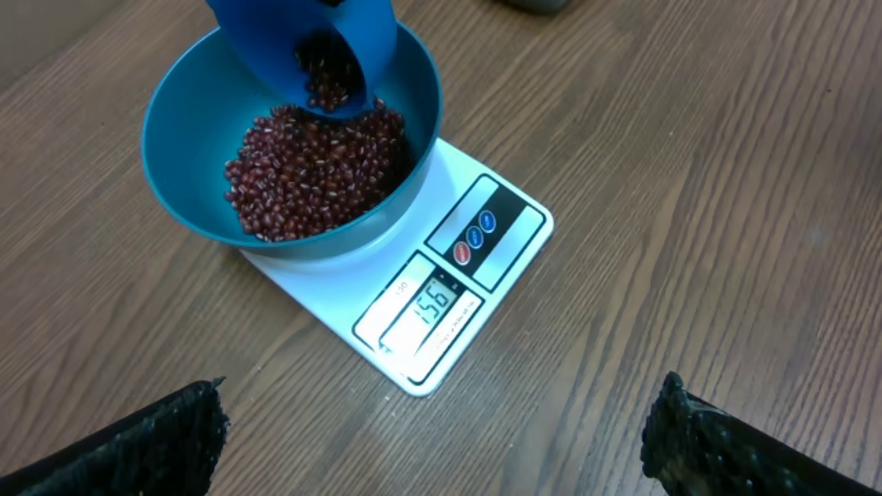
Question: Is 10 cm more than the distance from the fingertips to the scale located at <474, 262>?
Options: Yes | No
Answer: No

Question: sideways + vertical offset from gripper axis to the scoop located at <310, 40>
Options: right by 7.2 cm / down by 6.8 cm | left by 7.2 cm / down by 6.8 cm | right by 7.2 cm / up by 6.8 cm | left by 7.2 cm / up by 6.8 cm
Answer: left by 7.2 cm / up by 6.8 cm

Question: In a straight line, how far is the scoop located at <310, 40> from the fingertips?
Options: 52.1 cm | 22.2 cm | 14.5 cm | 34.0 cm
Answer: 22.2 cm

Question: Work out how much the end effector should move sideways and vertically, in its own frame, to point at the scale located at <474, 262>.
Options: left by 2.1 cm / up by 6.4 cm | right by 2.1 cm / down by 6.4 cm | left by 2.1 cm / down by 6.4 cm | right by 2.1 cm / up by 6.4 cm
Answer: right by 2.1 cm / down by 6.4 cm

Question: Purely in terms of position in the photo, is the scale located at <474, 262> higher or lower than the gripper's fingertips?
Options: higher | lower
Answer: higher

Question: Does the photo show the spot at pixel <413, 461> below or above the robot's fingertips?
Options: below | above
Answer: below

